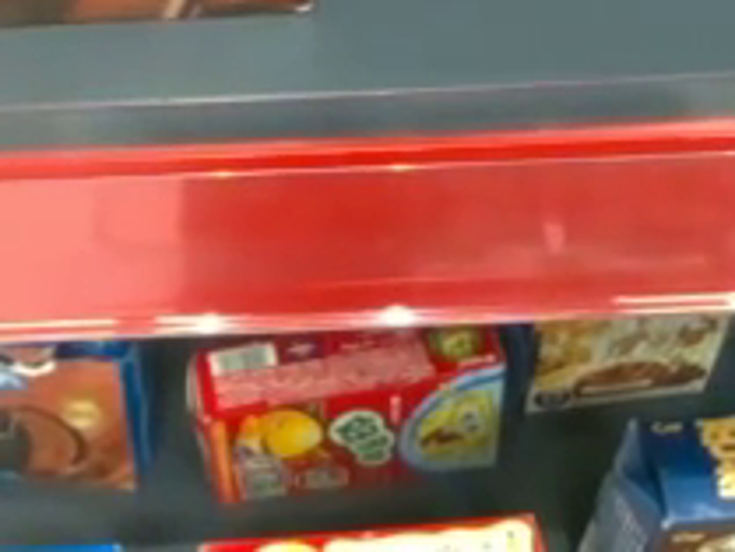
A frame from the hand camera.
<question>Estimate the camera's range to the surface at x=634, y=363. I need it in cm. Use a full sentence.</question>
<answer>The surface at x=634, y=363 sits 57.7 cm from the camera.</answer>
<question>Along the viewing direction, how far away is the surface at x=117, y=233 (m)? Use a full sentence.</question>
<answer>The surface at x=117, y=233 has a depth from the camera of 0.216 m.</answer>
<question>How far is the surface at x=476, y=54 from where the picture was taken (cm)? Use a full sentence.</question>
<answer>Measured from the camera, the surface at x=476, y=54 is 22.8 cm away.</answer>
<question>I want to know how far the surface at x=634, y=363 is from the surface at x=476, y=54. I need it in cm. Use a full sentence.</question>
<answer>The estimated distance from the surface at x=476, y=54 to the surface at x=634, y=363 is 37.5 cm.</answer>
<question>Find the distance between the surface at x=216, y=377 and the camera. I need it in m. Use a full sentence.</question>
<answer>The distance between the lens and the surface at x=216, y=377 is 0.514 m.</answer>
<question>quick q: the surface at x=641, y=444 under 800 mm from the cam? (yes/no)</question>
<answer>yes</answer>
